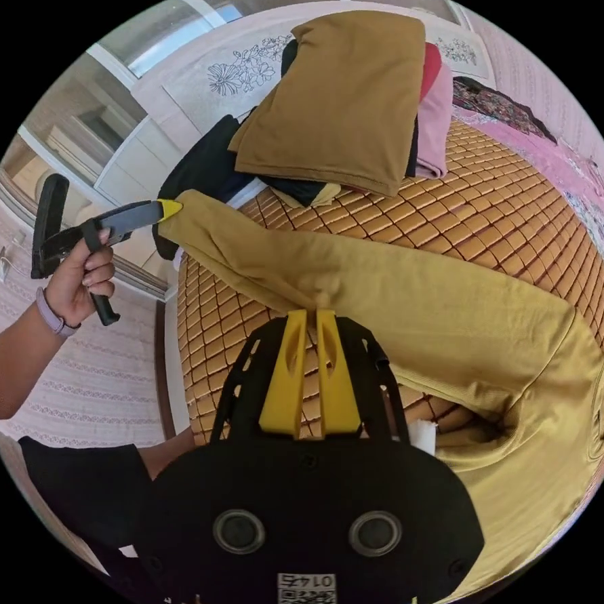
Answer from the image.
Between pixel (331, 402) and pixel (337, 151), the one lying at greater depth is pixel (337, 151).
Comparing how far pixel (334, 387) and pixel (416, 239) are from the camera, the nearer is pixel (334, 387).
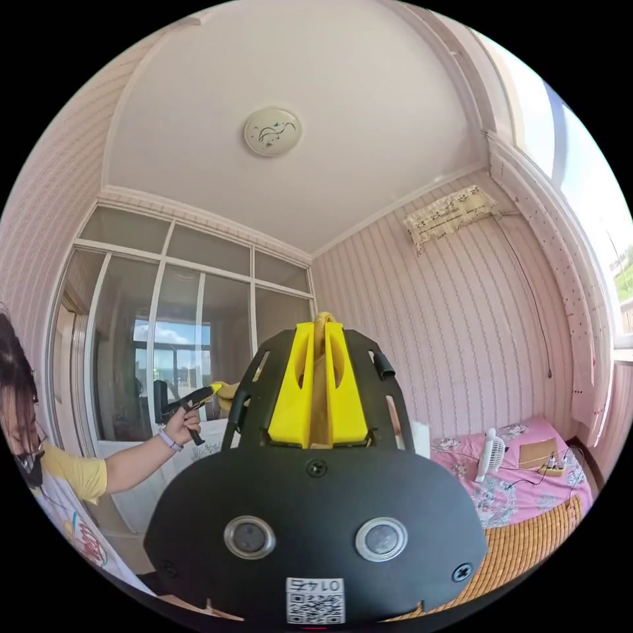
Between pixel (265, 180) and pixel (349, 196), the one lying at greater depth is pixel (349, 196).
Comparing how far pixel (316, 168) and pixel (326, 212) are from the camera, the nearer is pixel (316, 168).
